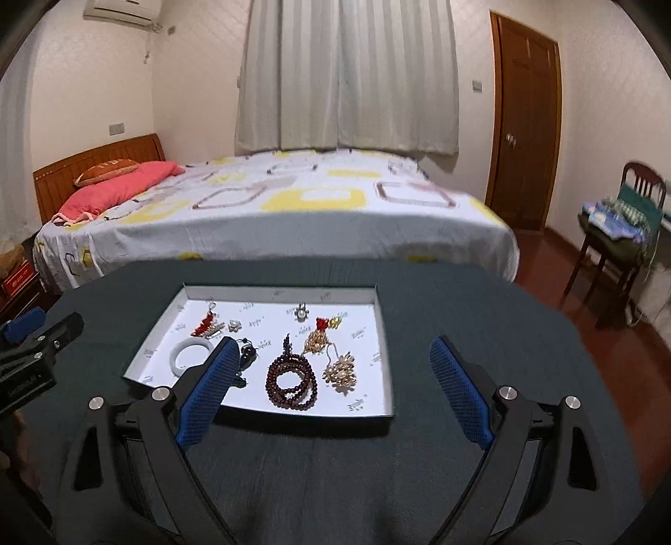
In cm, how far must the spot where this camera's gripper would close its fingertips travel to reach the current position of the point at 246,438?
18.2

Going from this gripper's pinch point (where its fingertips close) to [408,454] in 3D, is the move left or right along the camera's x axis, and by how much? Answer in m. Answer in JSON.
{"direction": "right", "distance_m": 0.069}

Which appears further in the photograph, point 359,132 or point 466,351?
point 359,132

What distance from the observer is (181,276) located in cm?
50.2

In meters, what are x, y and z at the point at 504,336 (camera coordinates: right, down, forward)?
(0.256, 0.100, 0.321)

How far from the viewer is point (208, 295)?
15.66 inches

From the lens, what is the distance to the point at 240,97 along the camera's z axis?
4.984 feet

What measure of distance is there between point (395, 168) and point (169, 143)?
6.376ft

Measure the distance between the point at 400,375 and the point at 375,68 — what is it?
1.874 m

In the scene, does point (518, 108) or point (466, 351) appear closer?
point (466, 351)

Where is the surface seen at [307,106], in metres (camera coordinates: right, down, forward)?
(-0.196, -1.147, 1.545)

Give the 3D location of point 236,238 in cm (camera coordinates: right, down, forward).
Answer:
(-23.3, -7.5, 57.8)

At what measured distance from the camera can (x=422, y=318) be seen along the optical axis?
374mm

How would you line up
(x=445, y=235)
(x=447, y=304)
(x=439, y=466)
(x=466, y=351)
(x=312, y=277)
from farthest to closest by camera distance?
(x=445, y=235)
(x=312, y=277)
(x=447, y=304)
(x=466, y=351)
(x=439, y=466)

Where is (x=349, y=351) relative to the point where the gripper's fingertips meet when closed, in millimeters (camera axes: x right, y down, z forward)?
(16, 65, 185)

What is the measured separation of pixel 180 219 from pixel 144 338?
41.7 centimetres

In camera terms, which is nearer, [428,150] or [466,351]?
[466,351]

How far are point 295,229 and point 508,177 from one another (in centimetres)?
204.5

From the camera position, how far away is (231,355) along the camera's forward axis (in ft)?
0.343

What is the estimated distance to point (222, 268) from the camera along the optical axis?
53.7 cm

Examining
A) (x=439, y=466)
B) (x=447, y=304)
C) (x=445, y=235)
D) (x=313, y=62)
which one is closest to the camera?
(x=439, y=466)

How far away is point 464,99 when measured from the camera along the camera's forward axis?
1.461m

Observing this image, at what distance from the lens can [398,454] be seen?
0.197m

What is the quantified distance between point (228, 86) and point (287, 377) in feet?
7.009

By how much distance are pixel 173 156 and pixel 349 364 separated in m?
2.368

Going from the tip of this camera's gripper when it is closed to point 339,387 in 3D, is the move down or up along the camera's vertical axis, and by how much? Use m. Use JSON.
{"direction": "down", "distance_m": 0.095}

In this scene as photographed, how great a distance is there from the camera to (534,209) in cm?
184.3
